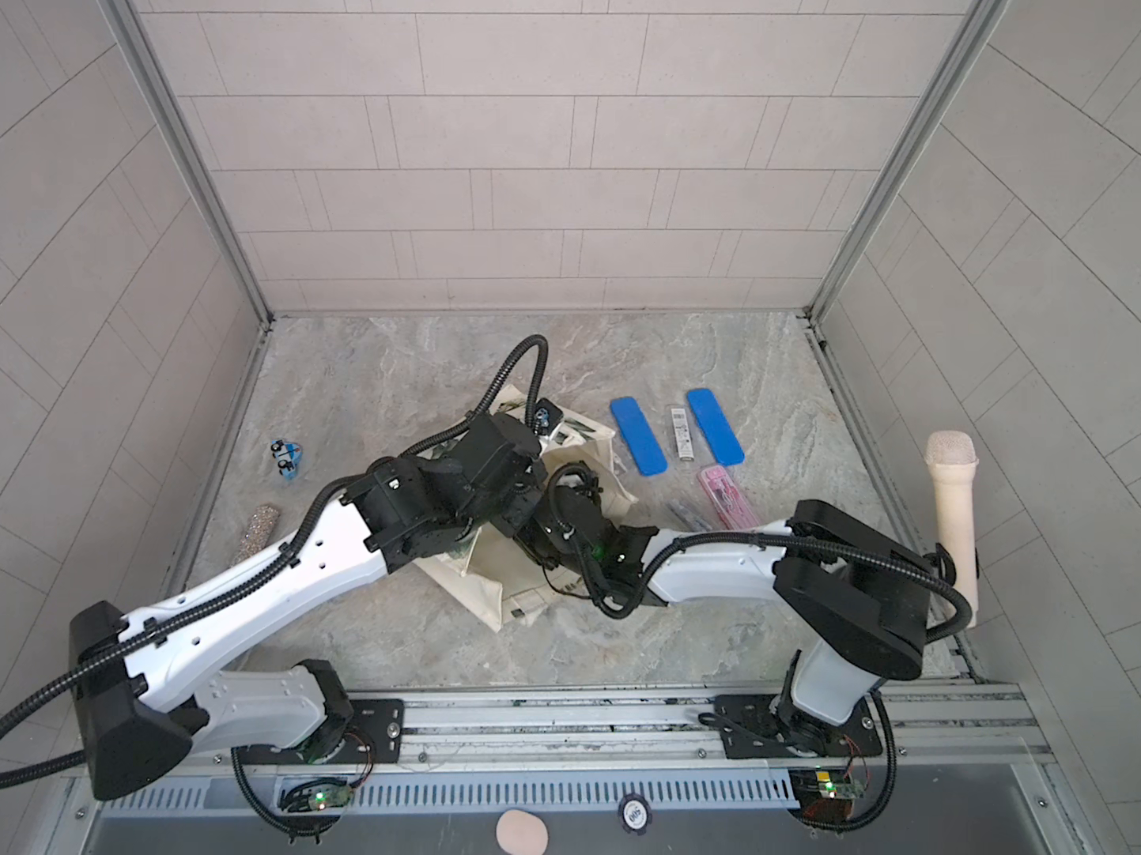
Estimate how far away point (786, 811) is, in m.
0.684
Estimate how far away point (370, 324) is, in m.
1.193
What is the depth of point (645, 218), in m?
1.088
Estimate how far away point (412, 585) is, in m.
0.854
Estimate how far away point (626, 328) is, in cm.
119.3
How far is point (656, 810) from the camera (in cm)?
68.7
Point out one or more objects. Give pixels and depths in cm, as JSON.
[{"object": "small blue white toy", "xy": [289, 456], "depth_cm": 97.0}, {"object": "aluminium rail frame", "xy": [403, 774], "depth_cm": 70.4}, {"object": "round black white button", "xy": [633, 804], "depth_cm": 68.5}]
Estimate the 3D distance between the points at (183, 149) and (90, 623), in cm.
78.0
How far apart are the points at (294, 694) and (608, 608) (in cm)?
33.8
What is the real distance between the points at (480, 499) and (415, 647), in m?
0.404
